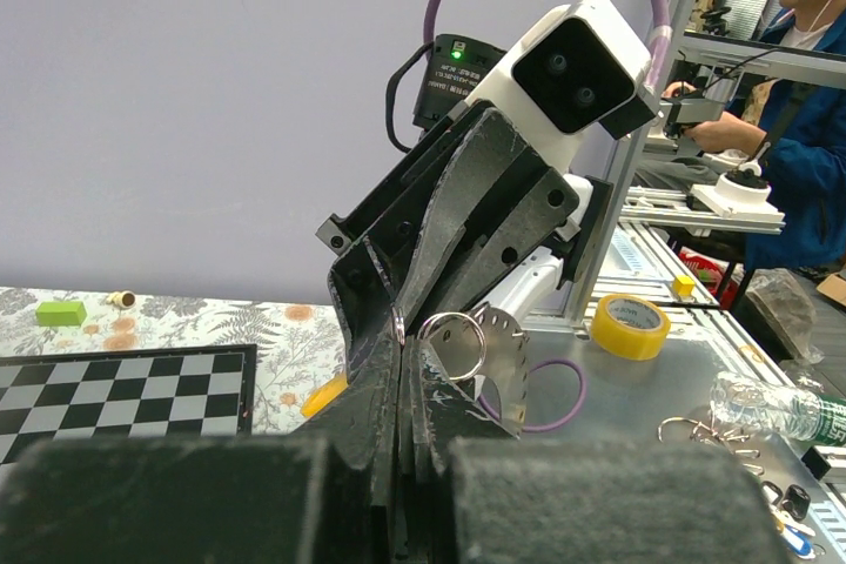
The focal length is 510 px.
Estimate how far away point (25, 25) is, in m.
0.583
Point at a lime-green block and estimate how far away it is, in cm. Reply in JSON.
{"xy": [58, 314], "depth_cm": 67.3}
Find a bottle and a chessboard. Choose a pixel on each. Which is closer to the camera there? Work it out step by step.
Bottle: pixel (808, 416), depth ≈ 60.5 cm
Chessboard: pixel (26, 400), depth ≈ 54.4 cm
Depths: 54.4 < 60.5
Answer: chessboard
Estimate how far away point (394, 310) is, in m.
0.165
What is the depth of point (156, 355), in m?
0.624
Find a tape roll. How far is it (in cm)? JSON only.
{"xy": [631, 326], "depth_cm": 75.3}
